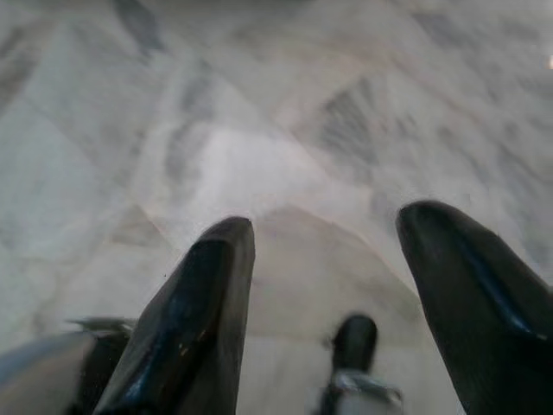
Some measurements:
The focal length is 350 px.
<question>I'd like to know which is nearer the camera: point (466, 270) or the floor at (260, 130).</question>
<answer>Pretty sure it's point (466, 270).</answer>
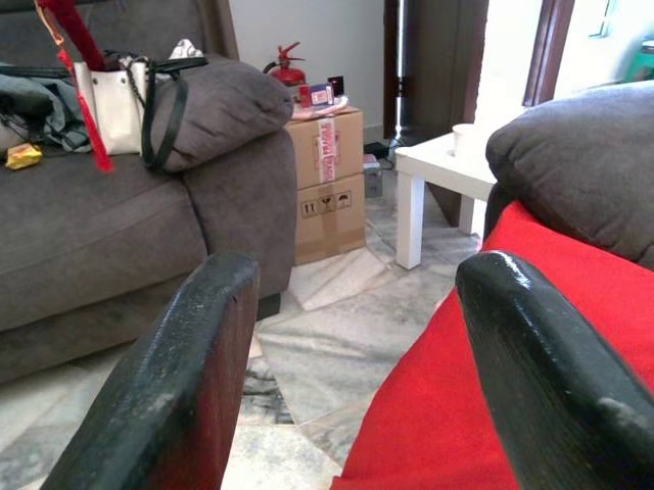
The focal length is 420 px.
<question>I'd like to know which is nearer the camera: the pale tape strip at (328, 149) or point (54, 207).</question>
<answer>Pretty sure it's point (54, 207).</answer>
